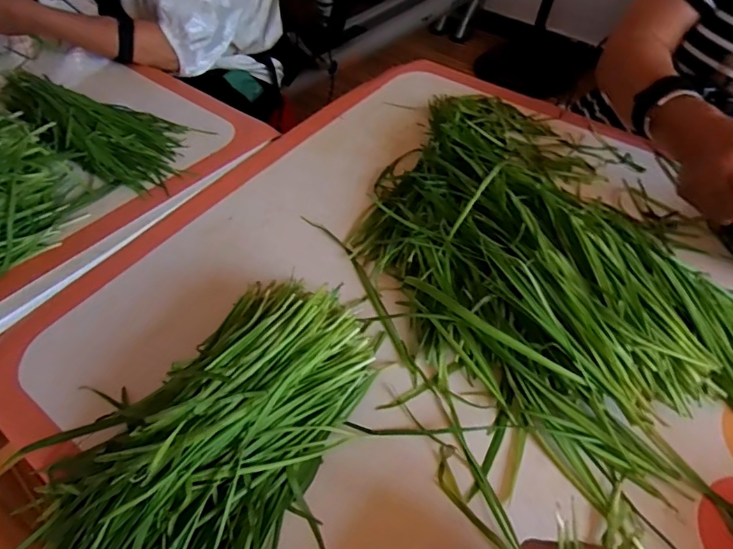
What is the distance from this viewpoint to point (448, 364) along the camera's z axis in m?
0.462

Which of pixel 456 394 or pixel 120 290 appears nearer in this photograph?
pixel 456 394

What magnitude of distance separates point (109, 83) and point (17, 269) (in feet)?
1.357

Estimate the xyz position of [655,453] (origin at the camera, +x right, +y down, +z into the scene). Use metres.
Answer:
(0.234, 0.147, 0.422)

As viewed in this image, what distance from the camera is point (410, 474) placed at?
39.9 centimetres

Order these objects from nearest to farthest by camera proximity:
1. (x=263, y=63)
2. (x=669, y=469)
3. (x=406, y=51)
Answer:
(x=669, y=469)
(x=263, y=63)
(x=406, y=51)

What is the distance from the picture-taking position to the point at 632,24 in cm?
70.1

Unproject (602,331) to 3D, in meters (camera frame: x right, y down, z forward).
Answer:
(0.207, 0.051, 0.452)

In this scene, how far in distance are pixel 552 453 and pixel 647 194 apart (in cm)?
40.1

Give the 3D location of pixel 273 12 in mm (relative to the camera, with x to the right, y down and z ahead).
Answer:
(-196, -547, 1002)

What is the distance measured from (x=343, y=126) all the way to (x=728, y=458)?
55.1 centimetres

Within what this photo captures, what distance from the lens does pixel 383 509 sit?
1.246 feet

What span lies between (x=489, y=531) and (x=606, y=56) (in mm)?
670

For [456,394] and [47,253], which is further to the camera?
[47,253]

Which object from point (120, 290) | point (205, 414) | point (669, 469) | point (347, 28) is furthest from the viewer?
point (347, 28)

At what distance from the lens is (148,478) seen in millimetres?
330

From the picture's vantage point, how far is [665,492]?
40.6cm

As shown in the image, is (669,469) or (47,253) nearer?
(669,469)

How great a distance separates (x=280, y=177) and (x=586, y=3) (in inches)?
89.13

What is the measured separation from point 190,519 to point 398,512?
0.513 feet

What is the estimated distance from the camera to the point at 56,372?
0.447 m

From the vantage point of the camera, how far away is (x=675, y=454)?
428 millimetres

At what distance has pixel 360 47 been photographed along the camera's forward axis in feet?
7.083
